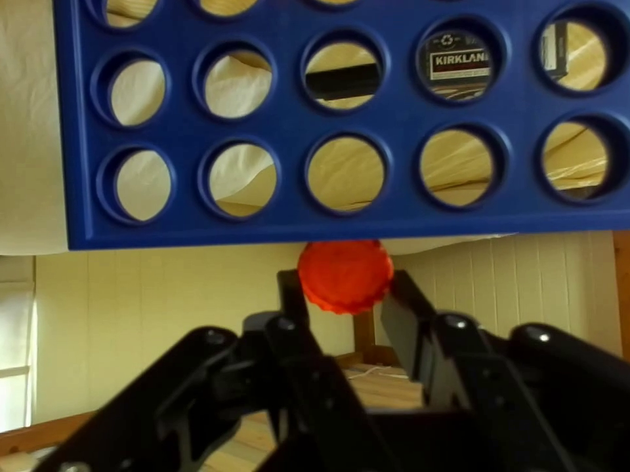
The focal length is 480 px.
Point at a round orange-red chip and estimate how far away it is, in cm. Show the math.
Location: (345, 267)
Opposite edges: (299, 279), (392, 276)
Size in the image = √((392 - 299)² + (279 - 276)²) = 93 px
Actual size ≈ 3.0 cm
Depth = focal length × actual size / size in the image = 480 × 3.0 / 93 = 15.5 cm
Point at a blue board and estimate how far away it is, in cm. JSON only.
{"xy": [628, 110], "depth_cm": 13.9}
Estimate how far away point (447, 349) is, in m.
0.111
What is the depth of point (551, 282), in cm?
157.8
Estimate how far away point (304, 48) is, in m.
0.153
